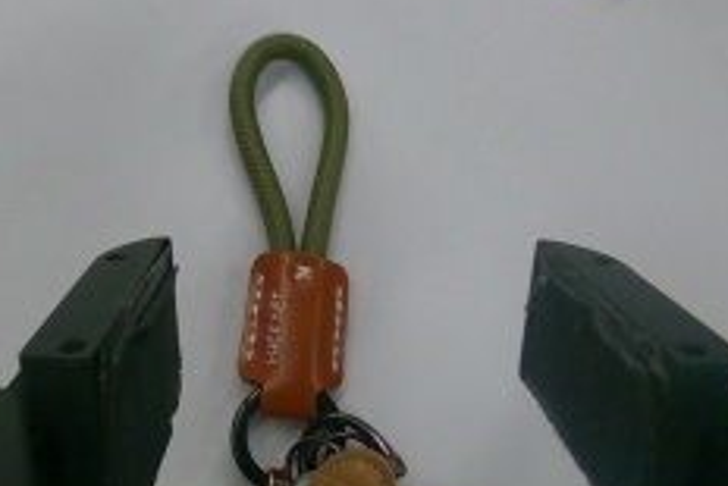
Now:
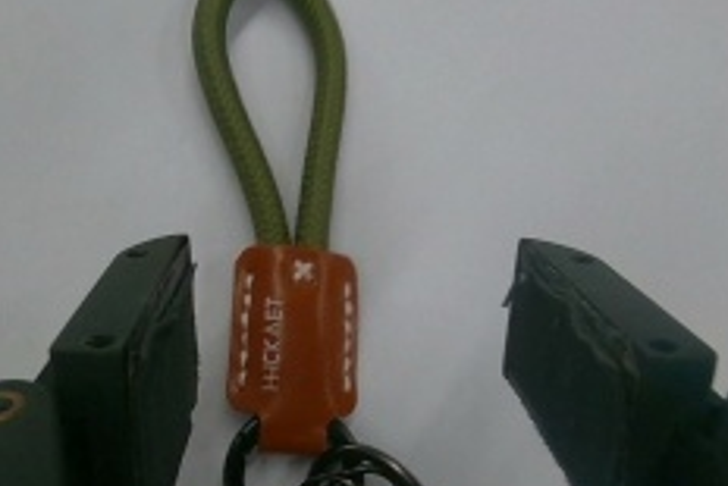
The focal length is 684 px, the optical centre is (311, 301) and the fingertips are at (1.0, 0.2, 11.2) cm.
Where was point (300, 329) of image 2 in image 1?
[299, 319]
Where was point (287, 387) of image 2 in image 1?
[285, 363]
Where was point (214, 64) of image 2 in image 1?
[244, 115]
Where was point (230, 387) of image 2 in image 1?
[241, 361]
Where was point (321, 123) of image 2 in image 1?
[326, 161]
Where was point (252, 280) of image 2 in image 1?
[263, 279]
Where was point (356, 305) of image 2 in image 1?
[346, 304]
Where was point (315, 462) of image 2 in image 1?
[306, 427]
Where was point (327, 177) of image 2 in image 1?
[328, 202]
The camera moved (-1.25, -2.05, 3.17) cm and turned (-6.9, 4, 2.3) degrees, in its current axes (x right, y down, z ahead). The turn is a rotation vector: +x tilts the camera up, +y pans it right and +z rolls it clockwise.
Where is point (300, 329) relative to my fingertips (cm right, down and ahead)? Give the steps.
Match in image 1: (299, 319)
Lens distortion: small
Corrected for the turn = (299, 319) rotated by (6.9, -4, -2.3) degrees = (250, 238)
Parallax in y = 238 - 329 = -91 px
Pixels from centre = 238 - 301 = -63 px
Depth = (focal length * move down - pixels from centre * move ahead) / parallax = (684 * (-2.05) - (-63) * 3.17) / (-91) = (-1402.2 - (-199.71)) / (-91) = -1202.49 / (-91) = 13.2 cm
Right of the camera = (x - centre x) * depth / focal length = (300 - 311) * 13.2 / 684 = -0.2 cm
Down from the camera = (y - centre y) * depth / focal length = (329 - 301) * 13.2 / 684 = 0.5 cm
From the fingertips = (right, down, depth) - fingertips = (-0.2, 0.5, 13.2) - (1.0, 0.2, 11.2) = (-1.2, 0.3, 2.0) cm
Would closing now pinch that exact spot? no
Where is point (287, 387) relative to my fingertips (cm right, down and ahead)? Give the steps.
Match in image 1: (285, 363)
Lens distortion: small
Corrected for the turn = (285, 363) rotated by (6.9, -4, -2.3) degrees = (238, 282)
Parallax in y = 282 - 387 = -105 px
Pixels from centre = 282 - 301 = -19 px
Depth = (focal length * move down - pixels from centre * move ahead) / parallax = (684 * (-2.05) - (-19) * 3.17) / (-105) = (-1402.2 - (-60.23)) / (-105) = -1341.97 / (-105) = 12.8 cm
Right of the camera = (x - centre x) * depth / focal length = (287 - 311) * 12.8 / 684 = -0.4 cm
Down from the camera = (y - centre y) * depth / focal length = (387 - 301) * 12.8 / 684 = 1.6 cm
From the fingertips = (right, down, depth) - fingertips = (-0.4, 1.6, 12.8) - (1.0, 0.2, 11.2) = (-1.4, 1.4, 1.6) cm
Would closing now pinch that exact spot? no
